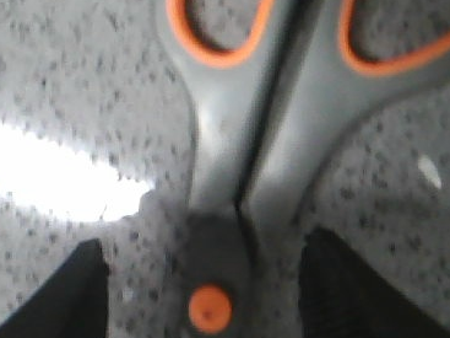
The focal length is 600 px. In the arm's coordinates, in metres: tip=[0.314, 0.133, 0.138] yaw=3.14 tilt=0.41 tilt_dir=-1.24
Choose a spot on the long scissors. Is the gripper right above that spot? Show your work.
Long scissors: pixel (258, 160)
Going straight down, the gripper lands at: (223, 257)
Offset right in the picture ≈ 0.009 m
Offset up in the picture ≈ 0.022 m
Picture right, in the arm's axes = (cos(yaw), sin(yaw)) = (cos(3.14), sin(3.14)) = (-1.000, 0.002)
Picture up, in the arm's axes = (-sin(yaw), cos(yaw)) = (-0.002, -1.000)
Move = offset right × picture right + offset up × picture up = 0.009 × (-1.000, 0.002) + 0.022 × (-0.002, -1.000) = (-0.009, -0.022) m
New position = tip + move = (0.314, 0.133) + (-0.009, -0.022) = (0.305, 0.111) m
Length of the move = √((-0.009)² + (-0.022)²) = 0.024 m
Lined up (within 0.02 m)? 0.024 ≥ 0.02, so no
